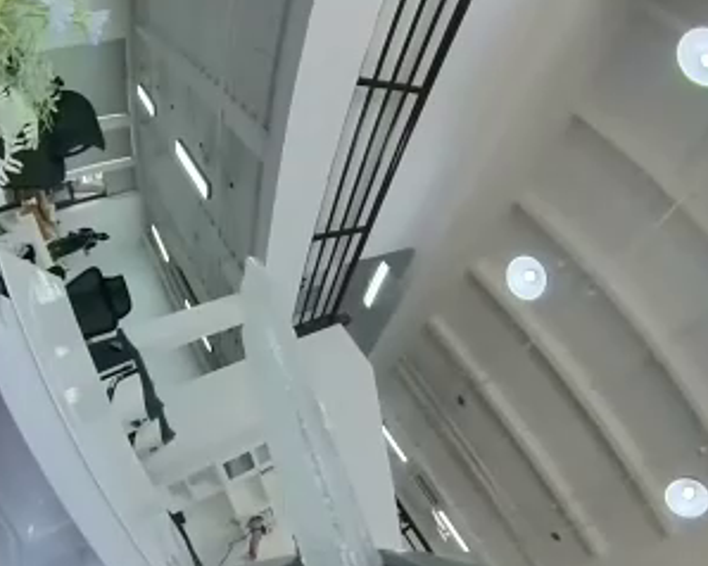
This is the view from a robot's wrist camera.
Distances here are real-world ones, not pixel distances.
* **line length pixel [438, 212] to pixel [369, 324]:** 2.12 meters
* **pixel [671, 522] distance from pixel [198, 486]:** 6.03 meters
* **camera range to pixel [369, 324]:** 5.73 meters
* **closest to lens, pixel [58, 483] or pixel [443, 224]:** pixel [58, 483]
